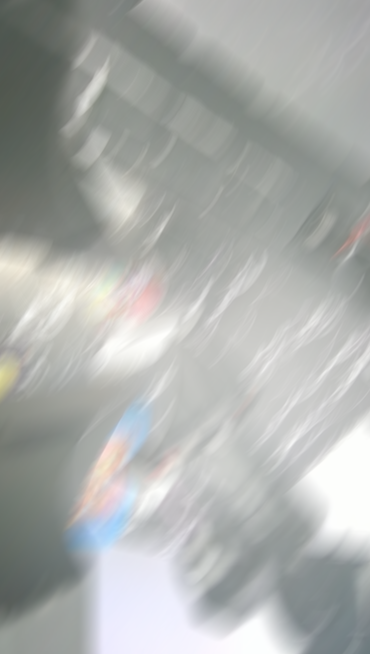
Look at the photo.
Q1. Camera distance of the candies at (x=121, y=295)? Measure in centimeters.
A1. 40.9 cm

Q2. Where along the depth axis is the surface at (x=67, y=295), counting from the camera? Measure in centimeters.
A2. 44.9 cm

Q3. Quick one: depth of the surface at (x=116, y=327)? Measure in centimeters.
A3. 42.1 cm

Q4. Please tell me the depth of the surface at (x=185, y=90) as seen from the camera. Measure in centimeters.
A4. 33.5 cm

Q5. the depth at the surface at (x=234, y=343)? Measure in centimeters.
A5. 50.8 cm

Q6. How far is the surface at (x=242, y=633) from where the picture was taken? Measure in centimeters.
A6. 71.3 cm

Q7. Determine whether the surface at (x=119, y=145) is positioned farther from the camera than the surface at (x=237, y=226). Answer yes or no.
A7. No

